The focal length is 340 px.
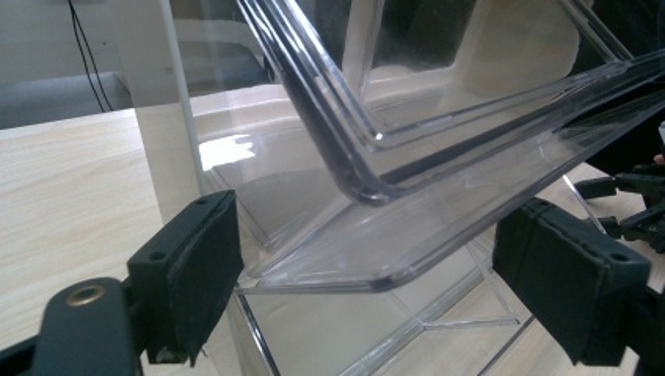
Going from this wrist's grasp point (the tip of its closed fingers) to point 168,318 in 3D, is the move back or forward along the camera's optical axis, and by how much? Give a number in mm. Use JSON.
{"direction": "back", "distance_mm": 48}

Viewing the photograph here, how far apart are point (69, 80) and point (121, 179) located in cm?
134.7

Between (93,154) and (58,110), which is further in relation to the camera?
(58,110)

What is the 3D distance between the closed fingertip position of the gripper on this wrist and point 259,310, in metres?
0.168

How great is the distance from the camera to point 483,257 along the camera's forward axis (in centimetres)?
31.8

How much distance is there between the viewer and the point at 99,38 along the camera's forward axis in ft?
4.163

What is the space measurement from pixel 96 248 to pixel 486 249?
34.0 centimetres

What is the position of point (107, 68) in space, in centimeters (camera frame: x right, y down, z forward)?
(-89.6, -47.9, 134.3)

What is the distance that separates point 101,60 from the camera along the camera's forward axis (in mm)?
1316

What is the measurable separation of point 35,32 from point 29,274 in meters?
1.373

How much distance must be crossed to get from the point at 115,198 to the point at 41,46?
1.323 m

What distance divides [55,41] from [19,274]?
1.371 m

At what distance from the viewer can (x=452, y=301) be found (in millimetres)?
277

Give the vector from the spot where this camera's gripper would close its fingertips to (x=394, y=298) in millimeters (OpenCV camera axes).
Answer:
(40, 80, 158)

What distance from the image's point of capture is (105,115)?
403 millimetres

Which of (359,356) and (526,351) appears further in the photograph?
(526,351)

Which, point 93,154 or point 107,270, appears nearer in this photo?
point 107,270

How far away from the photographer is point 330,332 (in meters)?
0.242

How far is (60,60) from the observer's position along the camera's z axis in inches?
49.09

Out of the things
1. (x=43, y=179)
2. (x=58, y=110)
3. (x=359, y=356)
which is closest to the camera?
(x=359, y=356)

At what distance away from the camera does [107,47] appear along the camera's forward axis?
4.275ft

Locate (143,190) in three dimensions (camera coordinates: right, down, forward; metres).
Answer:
(-0.179, 0.002, 0.321)

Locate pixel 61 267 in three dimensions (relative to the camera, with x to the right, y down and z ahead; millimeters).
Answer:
(-201, 59, 250)

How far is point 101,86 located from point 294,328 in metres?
1.463

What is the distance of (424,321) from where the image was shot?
259 mm

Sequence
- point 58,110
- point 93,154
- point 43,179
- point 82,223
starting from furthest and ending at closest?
point 58,110
point 93,154
point 43,179
point 82,223

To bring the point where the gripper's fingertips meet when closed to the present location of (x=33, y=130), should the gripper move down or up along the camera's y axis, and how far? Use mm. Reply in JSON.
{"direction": "up", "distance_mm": 69}
